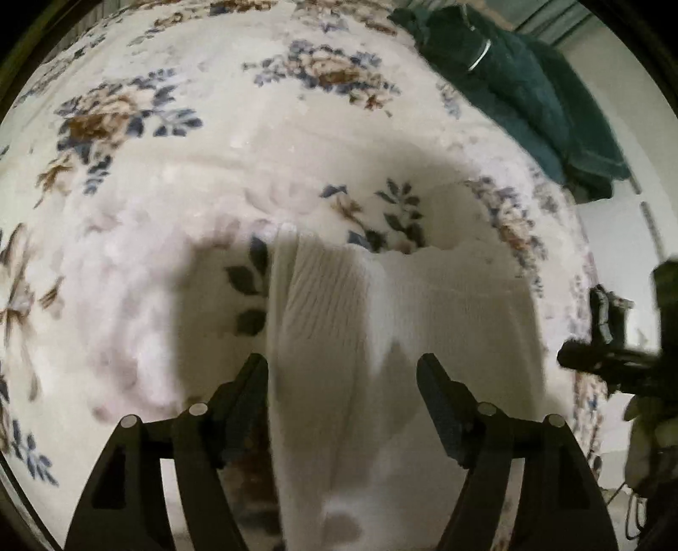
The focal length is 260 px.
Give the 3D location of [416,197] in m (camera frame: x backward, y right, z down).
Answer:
(-0.269, 0.084, -0.099)

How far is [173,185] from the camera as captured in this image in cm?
16.3

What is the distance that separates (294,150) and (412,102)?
255 millimetres

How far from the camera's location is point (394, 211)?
24.9cm

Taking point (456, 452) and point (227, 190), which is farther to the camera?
point (227, 190)

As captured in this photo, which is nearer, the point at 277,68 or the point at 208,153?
the point at 208,153

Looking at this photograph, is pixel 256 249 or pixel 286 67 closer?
pixel 256 249

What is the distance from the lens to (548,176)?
20.39 inches

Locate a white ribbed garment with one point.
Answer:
[382, 305]

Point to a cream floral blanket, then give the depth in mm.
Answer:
(170, 177), 163 mm

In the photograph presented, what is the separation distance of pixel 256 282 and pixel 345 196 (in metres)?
0.115

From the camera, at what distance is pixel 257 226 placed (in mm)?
188

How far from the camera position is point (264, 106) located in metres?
0.224

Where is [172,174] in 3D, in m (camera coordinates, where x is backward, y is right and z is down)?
(-0.164, -0.137, -0.091)

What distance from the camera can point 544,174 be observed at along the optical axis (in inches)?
19.83

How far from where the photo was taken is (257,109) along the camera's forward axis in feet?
0.717

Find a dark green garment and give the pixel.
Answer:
[521,88]

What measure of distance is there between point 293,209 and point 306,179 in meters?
0.037

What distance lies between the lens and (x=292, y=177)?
0.702 feet
